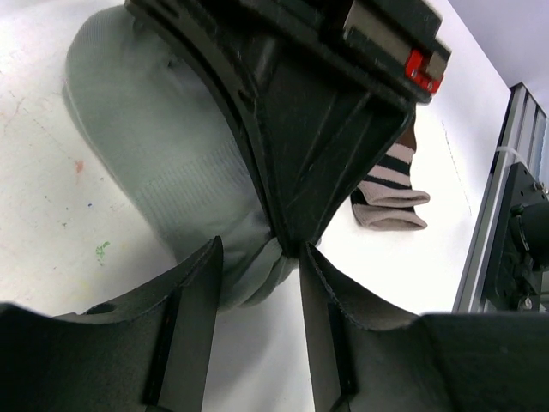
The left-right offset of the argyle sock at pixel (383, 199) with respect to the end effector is 8.1 centimetres right.
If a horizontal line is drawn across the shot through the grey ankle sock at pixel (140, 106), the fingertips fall below it.
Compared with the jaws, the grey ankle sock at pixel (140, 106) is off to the left.
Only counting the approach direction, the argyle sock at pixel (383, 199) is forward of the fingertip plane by 7.1 centimetres.
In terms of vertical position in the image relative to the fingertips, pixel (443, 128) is further up.
